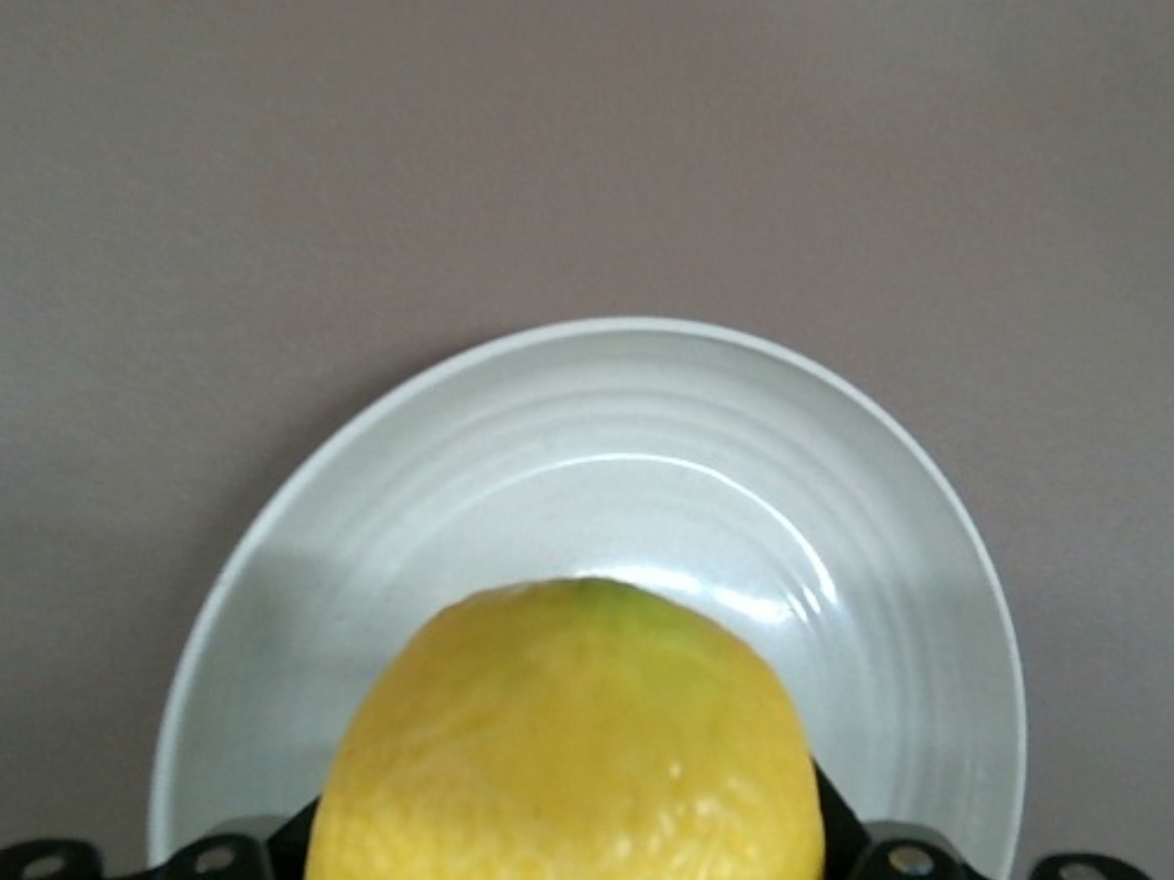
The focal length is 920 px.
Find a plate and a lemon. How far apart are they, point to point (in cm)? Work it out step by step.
Plate: at (689, 461), depth ~ 21.9 cm
Lemon: at (569, 798), depth ~ 9.1 cm
Offset in the image plane ~ 3.5 cm
Depth offset = 21.9 - 9.1 = 12.8 cm
Total distance = sqrt(offset in the image plane**2 + depth offset**2) = sqrt(3.5**2 + 12.8**2) = 13.3 cm
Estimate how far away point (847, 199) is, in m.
0.251
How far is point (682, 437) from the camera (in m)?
0.216
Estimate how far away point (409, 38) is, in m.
0.212
